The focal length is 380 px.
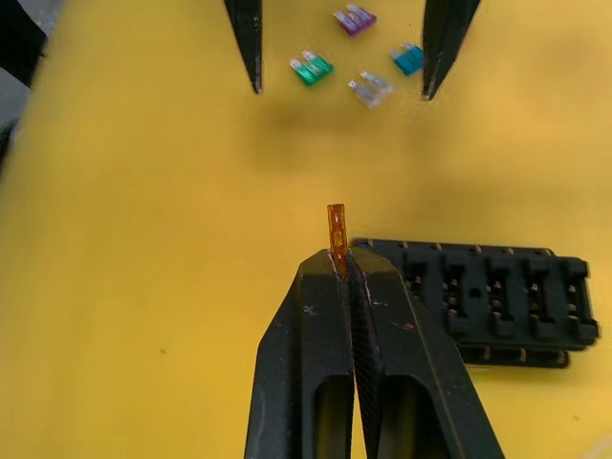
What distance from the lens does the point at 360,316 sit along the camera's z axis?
0.071 metres

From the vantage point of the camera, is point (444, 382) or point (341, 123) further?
point (341, 123)

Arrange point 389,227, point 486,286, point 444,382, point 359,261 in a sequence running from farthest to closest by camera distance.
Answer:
1. point 389,227
2. point 486,286
3. point 359,261
4. point 444,382

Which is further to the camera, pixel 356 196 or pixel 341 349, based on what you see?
pixel 356 196

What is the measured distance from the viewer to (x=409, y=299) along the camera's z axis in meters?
0.072

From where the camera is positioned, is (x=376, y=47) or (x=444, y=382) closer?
(x=444, y=382)

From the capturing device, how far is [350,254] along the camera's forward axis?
0.091 m

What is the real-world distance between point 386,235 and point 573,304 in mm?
74

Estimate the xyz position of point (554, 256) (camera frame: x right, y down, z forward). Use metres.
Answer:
(0.094, 0.011, 0.141)

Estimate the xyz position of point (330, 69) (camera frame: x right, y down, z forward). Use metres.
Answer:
(0.013, -0.082, 0.197)

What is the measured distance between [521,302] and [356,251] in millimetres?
81

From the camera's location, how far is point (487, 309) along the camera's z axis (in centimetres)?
13.5

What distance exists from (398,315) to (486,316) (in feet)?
0.274

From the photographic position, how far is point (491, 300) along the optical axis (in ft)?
0.455

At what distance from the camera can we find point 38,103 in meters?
0.194

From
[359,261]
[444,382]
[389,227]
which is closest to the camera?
[444,382]

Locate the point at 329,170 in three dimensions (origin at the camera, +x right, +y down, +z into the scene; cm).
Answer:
(1.1, -2.6, 18.0)

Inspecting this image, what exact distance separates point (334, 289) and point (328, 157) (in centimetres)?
11.8

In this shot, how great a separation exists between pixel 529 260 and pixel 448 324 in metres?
0.040

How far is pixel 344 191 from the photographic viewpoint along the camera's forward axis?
0.176m

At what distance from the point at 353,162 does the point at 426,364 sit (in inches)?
5.20

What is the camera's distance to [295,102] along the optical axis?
19.2 centimetres

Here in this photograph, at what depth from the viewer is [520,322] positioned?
133 mm
